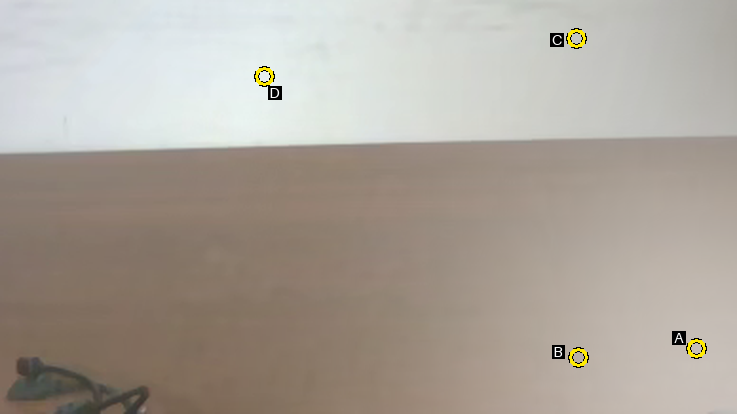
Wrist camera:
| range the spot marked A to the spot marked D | 17.4 inches |
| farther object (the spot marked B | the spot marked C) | the spot marked C |
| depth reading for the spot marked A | 13.6 inches |
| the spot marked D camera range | 23.9 inches |
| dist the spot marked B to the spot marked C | 13.4 inches |
